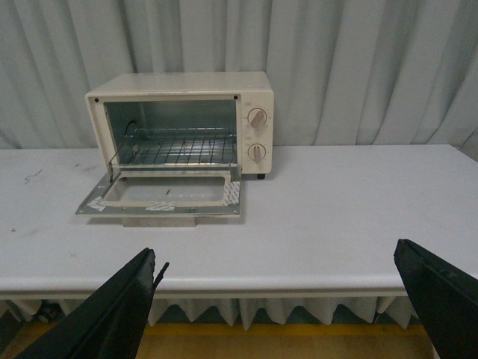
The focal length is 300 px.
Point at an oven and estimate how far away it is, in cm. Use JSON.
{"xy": [180, 136], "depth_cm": 73.5}
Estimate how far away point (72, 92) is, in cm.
73.4
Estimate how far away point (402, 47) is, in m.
0.689
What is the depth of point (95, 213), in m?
0.510
